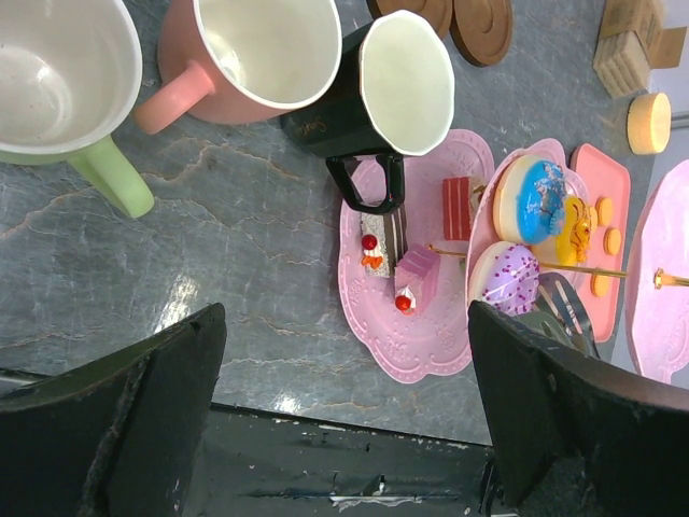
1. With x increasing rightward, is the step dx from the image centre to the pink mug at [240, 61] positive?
No
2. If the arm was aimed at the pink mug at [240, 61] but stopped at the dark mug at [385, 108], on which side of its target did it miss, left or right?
Right
